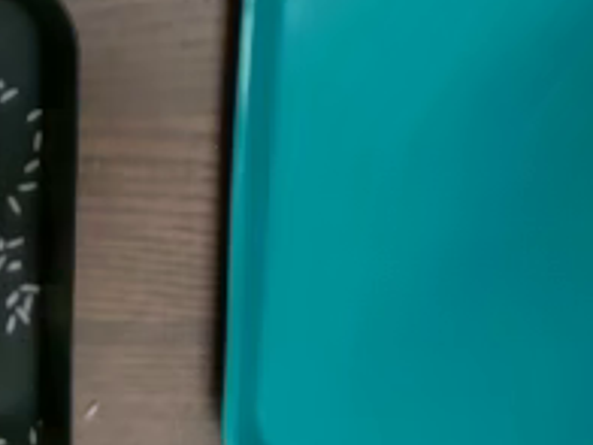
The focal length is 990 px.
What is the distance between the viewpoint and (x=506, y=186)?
14.52 inches

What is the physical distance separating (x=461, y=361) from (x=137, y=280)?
12.4cm

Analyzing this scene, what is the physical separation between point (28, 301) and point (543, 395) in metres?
0.19

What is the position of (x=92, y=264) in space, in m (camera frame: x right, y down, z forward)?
(-0.071, 0.015, 0.337)

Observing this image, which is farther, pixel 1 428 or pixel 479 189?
pixel 479 189

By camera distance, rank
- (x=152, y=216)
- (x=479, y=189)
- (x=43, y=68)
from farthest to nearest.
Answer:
(x=479, y=189), (x=152, y=216), (x=43, y=68)

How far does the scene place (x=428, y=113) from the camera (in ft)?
1.16

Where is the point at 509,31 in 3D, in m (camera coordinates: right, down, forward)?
(0.073, -0.067, 0.354)

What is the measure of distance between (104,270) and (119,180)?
32 mm

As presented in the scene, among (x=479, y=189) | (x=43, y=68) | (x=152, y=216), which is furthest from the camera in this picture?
(x=479, y=189)

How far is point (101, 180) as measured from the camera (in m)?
0.33

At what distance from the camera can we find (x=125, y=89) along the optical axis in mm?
325

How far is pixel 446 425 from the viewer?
0.39 metres

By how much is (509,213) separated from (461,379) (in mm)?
64

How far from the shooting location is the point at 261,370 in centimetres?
36.1

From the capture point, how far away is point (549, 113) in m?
0.37

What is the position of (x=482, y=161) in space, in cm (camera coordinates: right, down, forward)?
(6.4, -2.2, 36.4)

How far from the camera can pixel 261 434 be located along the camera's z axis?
367 millimetres

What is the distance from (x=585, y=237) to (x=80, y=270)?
0.603 feet

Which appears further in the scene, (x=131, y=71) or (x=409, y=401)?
(x=409, y=401)

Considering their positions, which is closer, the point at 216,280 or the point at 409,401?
the point at 216,280

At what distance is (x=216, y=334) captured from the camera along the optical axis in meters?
0.36
